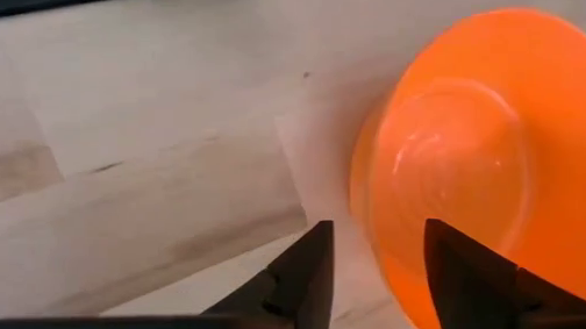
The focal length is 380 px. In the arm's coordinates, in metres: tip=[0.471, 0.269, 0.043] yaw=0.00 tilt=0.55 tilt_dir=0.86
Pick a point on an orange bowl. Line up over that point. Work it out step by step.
Orange bowl: at (499, 151)
Spot straight below the gripper: (332, 222)
Error right in the picture ≈ 0.078 m
Error up in the picture ≈ 0.031 m
Picture right, in the arm's axes = (cos(yaw), sin(yaw)) = (cos(0.00), sin(0.00)) = (1.000, 0.000)
Picture up, in the arm's axes = (-sin(yaw), cos(yaw)) = (0.000, 1.000)
Move = error right · picture right + error up · picture up = 0.078 · (1.000, 0.000) + 0.031 · (0.000, 1.000) = (0.078, 0.031) m
Goal = tip + move = (0.471, 0.269) + (0.078, 0.031) = (0.549, 0.300) m
Length of the move = √(0.078² + 0.031²) = 0.084 m
Lined up already (within 0.02 m)? 0.084 ≥ 0.02, so no
